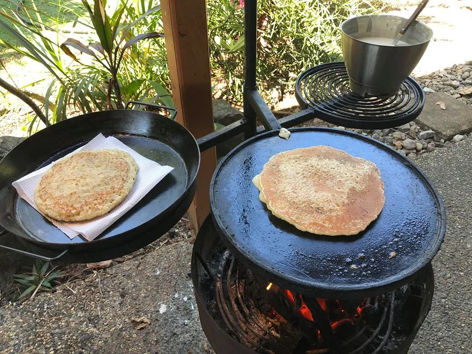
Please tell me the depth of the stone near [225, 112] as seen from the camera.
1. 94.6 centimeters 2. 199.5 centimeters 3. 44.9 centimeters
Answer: 2
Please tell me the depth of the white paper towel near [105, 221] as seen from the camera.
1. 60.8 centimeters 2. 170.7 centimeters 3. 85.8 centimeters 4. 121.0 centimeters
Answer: 3
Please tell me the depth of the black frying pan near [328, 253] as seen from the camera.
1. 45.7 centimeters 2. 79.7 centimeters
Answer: 2
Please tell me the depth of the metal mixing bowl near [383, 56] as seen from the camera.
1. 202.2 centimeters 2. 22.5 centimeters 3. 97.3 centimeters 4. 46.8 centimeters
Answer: 3
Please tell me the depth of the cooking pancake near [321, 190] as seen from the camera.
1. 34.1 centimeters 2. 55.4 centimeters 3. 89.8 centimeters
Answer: 3
